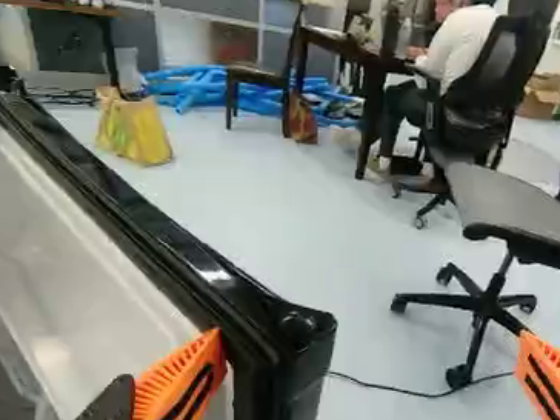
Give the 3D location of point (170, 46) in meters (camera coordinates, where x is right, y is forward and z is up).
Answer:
(-0.860, 3.558, 1.331)

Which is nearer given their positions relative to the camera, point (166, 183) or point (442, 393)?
point (442, 393)

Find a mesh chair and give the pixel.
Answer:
(542, 205)

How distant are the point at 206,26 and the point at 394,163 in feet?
7.030

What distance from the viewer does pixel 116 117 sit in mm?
2357

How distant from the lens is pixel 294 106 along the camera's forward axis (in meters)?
3.008

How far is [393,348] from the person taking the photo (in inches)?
46.27

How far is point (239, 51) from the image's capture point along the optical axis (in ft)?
12.492

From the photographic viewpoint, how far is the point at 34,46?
315.5 centimetres

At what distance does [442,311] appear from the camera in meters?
1.352

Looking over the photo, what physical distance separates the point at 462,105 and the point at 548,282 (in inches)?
38.85

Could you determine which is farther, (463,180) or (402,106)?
(402,106)

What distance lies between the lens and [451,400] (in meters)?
0.986

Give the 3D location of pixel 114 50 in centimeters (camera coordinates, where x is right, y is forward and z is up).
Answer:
(-117.1, 326.2, 116.1)

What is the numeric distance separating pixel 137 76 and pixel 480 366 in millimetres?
3243

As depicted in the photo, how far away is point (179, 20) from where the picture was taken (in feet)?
11.518

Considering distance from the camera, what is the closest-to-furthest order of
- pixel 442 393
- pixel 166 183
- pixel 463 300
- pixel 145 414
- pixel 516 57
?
pixel 145 414 < pixel 442 393 < pixel 463 300 < pixel 516 57 < pixel 166 183

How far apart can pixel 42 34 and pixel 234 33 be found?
55.61 inches

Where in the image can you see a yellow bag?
[134,131]
